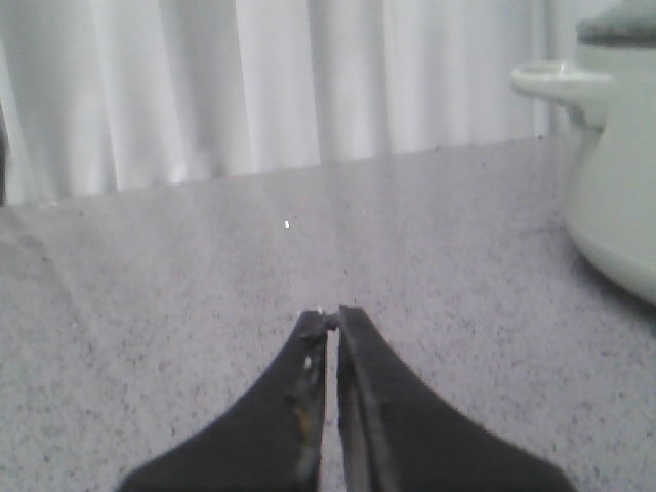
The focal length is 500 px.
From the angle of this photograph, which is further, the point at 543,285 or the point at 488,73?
the point at 488,73

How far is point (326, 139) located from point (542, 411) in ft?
1.637

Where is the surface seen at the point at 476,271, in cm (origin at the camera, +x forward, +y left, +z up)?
(34.1, -9.9, -3.1)

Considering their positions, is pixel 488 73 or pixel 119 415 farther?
pixel 488 73

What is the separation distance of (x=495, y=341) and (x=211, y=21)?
526 mm

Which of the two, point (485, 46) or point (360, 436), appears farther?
point (485, 46)

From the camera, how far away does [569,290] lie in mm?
303

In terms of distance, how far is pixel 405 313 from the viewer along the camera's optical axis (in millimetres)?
305

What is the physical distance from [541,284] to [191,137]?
489 mm

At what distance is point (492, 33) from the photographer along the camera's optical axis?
61.0 cm

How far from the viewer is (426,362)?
10.20 inches

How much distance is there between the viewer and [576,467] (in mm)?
190

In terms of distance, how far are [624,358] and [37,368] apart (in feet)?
1.059

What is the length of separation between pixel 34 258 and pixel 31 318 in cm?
13.9

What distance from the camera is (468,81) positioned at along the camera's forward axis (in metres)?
0.634

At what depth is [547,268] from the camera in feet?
1.087

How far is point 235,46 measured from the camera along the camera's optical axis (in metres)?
0.629

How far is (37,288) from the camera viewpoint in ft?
1.377

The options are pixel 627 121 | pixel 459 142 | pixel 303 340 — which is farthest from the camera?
pixel 459 142

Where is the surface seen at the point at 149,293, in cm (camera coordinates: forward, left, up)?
(38.0, 13.4, -5.1)

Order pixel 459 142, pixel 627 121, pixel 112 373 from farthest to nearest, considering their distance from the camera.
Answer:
pixel 459 142 → pixel 112 373 → pixel 627 121

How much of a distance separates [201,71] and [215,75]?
0.059ft

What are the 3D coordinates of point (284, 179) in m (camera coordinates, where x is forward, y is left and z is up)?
(0.626, 0.055, 0.057)
